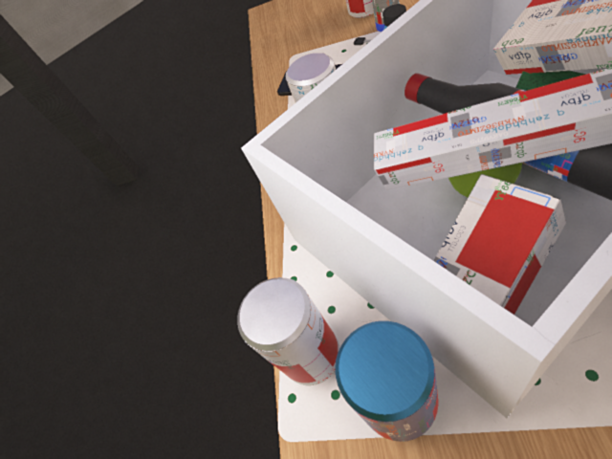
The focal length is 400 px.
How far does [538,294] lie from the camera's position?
0.397 m

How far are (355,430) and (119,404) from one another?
1.085 m

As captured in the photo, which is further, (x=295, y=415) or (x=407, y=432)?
(x=295, y=415)

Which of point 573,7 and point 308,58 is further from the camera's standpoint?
point 308,58

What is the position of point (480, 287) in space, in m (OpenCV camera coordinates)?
(0.148, 0.049, 0.338)

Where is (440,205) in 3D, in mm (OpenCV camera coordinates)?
(164, -30, 487)

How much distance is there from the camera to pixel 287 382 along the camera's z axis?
42.3 cm

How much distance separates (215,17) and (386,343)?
271.3 centimetres

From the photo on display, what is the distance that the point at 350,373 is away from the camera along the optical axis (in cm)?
30.1

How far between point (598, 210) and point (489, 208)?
167 mm

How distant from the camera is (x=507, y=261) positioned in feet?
1.089

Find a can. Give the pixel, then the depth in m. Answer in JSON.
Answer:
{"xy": [388, 380], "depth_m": 0.290}

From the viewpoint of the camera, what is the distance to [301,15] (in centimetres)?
85.5

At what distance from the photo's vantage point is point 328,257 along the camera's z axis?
44.2cm

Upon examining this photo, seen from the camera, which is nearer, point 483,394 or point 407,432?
point 407,432

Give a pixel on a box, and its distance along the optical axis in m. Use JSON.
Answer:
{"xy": [502, 239], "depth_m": 0.339}

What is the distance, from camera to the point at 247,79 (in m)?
2.014

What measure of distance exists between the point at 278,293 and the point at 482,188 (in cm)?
20.5

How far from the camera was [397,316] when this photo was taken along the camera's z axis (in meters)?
0.392
